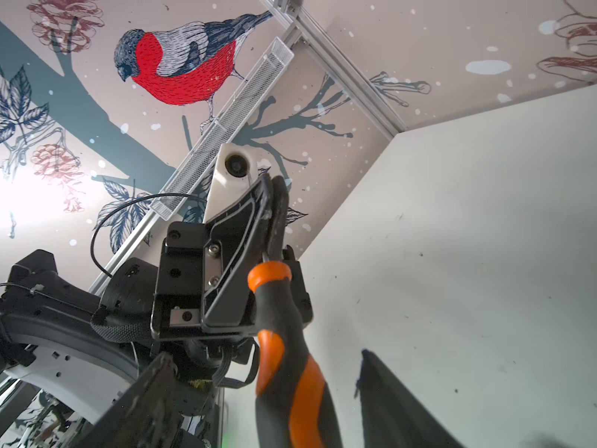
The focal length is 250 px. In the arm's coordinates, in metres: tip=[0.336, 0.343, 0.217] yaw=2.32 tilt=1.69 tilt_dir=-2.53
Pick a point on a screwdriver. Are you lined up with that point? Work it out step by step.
Screwdriver: pixel (282, 387)
Going straight down, the gripper lands at: (264, 364)
Error right in the picture: about 0.008 m
Error up in the picture: about -0.015 m
Picture right, in the arm's axes = (cos(yaw), sin(yaw)) = (cos(2.32), sin(2.32)) = (-0.681, 0.732)
Picture up, in the arm's axes = (-sin(yaw), cos(yaw)) = (-0.732, -0.681)
Move = error right * picture right + error up * picture up = 0.008 * (-0.681, 0.732) + (-0.015) * (-0.732, -0.681) = (0.006, 0.016) m
Target = tip + move = (0.336, 0.343) + (0.006, 0.016) = (0.342, 0.359) m
Length of the move = sqrt(0.006^2 + 0.016^2) = 0.017 m
Lined up (within 0.02 m)? 0.017 < 0.02, so yes
